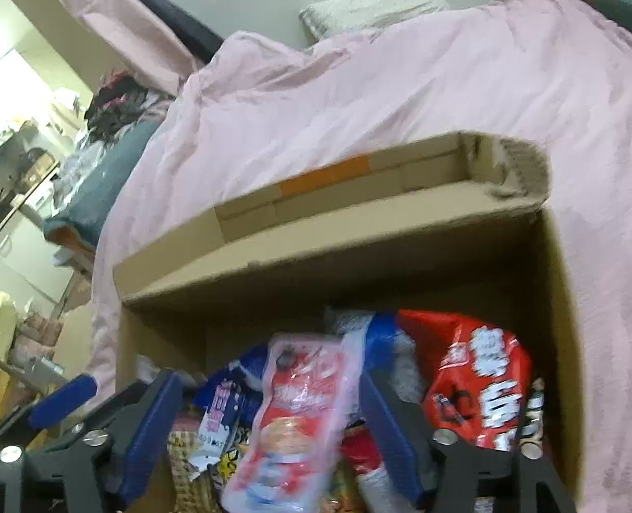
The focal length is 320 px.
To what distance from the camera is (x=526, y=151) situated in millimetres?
140

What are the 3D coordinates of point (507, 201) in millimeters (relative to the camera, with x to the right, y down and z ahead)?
(94, -29, 136)

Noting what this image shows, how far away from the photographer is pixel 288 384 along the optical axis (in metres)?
0.161

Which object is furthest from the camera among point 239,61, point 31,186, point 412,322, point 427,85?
point 31,186

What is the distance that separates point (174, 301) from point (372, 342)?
0.135 metres

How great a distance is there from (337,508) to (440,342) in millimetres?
97

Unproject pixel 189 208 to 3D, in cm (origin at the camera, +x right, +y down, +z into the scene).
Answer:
(-21.0, -8.4, 50.6)

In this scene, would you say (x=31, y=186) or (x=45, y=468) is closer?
(x=45, y=468)

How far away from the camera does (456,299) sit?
8.41 inches

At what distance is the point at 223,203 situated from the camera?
1.164 ft

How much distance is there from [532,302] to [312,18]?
4.640 feet

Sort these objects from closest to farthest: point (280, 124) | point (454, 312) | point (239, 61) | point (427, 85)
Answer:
point (454, 312)
point (427, 85)
point (280, 124)
point (239, 61)

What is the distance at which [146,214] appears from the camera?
0.477 m

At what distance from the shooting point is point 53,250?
1960 mm

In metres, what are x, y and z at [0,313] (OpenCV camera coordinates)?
(-1.932, 0.292, 1.240)

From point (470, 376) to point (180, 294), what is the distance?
6.83 inches

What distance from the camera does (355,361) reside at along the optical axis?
0.159 meters

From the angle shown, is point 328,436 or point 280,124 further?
point 280,124

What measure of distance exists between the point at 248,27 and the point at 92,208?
1.201 m

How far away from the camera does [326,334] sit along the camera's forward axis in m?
0.212

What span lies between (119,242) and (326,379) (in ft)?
1.413

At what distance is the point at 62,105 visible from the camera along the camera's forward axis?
1.978m
